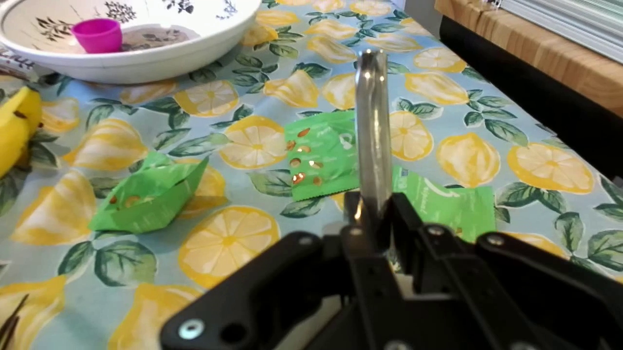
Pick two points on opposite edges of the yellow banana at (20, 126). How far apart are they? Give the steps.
Physical size ≈ 7.1 cm
Opposite edges: (20, 89), (20, 166)
Size in pixels = 166 − 89 = 77 px
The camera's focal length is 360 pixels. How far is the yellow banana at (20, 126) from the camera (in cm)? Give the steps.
Distance = focal length × physical size ÷ size in pixels = 360 × 7.1 ÷ 77 = 33.2 cm
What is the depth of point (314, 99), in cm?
43.8
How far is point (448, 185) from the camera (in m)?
0.337
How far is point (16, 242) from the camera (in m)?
0.274
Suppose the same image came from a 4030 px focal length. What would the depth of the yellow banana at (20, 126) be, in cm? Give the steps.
Distance = focal length × physical size ÷ size in pixels = 4030 × 7.1 ÷ 77 = 371.6 cm
